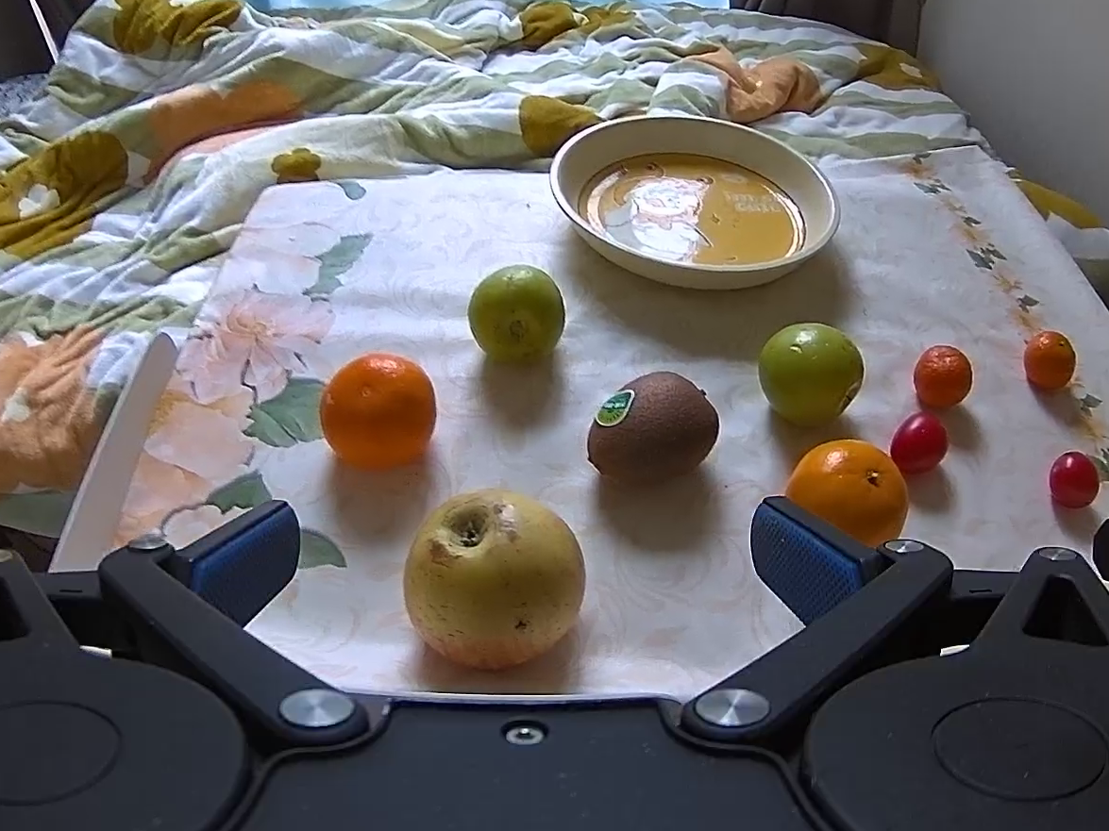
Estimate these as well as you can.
From the camera's view, compared with the cream bowl seen at x=699, y=213, is the green fruit seen at x=517, y=310 right or left?
left
Does the green fruit seen at x=517, y=310 stay within the width that fits between gripper fingers opened to 8.8 centimeters?
yes
Taking the yellow apple seen at x=494, y=577 as the reference, is the green fruit seen at x=517, y=310 closer or farther from the camera's point of view?
farther
Hey, can you tell me whether the cream bowl seen at x=699, y=213 is closer to the camera or farther from it than the kiwi?
farther
is the yellow apple seen at x=494, y=577 narrow enough for a gripper opening of 10 centimeters?
yes
Looking at this image, is the kiwi narrow enough for a gripper whose fingers open to 2.6 centimeters?
no
Given that the yellow apple seen at x=494, y=577 won't move, must the green apple seen at x=811, y=372 go left or right to reach it?
left
Does the kiwi need to move down or up in the image so that it reaches the cream bowl seen at x=699, y=213?
up
